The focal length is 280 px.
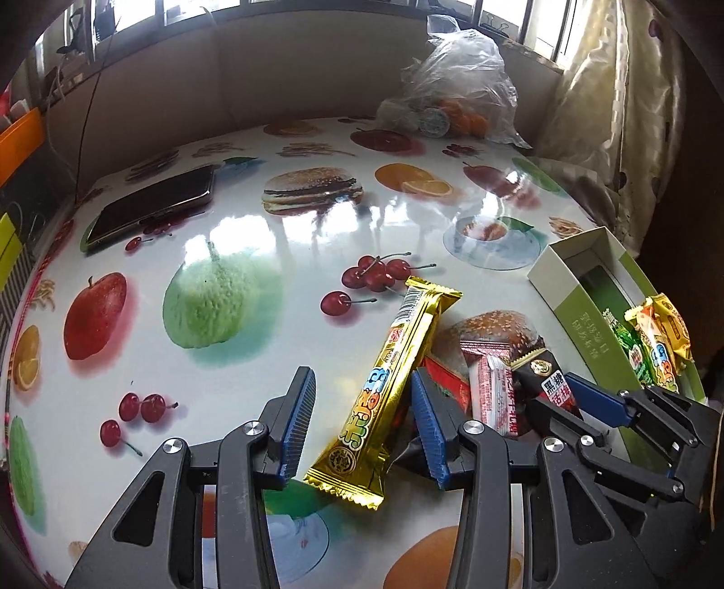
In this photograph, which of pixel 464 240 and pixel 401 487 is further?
pixel 464 240

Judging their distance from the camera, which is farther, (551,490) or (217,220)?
(217,220)

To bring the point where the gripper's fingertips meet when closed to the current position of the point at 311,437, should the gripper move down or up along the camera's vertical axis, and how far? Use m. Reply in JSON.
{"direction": "down", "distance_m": 0.032}

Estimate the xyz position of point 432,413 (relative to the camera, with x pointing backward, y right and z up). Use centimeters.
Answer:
(-8.7, 2.4, -3.7)

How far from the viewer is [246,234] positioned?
0.20 m

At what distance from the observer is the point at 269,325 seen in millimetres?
160

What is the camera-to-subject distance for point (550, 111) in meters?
0.45

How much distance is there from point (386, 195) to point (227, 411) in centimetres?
21.8

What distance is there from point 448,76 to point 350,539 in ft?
1.57

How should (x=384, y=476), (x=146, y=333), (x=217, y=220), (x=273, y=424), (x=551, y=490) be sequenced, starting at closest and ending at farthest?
(x=551, y=490), (x=273, y=424), (x=384, y=476), (x=146, y=333), (x=217, y=220)

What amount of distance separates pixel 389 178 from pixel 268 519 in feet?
0.96

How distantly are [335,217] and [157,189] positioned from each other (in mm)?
212

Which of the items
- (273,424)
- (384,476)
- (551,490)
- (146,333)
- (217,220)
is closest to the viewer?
(551,490)

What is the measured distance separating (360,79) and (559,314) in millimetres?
453

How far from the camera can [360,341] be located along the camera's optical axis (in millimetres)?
159

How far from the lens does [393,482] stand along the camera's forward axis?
0.12m

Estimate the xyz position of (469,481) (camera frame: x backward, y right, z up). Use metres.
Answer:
(-0.064, 0.032, -0.051)

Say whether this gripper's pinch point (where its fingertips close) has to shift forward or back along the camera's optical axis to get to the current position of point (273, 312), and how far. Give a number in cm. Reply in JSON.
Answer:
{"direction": "forward", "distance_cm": 3.5}

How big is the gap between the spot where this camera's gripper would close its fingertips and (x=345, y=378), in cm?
1.8

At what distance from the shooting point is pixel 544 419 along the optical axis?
121 mm

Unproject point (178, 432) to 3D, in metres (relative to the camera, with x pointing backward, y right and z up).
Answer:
(-0.117, -0.100, -0.070)

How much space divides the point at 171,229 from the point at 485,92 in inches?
16.74

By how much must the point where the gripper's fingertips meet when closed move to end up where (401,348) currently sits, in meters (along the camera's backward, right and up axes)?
(-0.003, 0.020, 0.013)

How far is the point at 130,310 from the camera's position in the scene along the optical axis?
0.15 m

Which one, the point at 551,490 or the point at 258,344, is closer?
the point at 551,490

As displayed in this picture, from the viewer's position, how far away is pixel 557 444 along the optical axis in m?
0.06

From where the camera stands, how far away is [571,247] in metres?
0.20
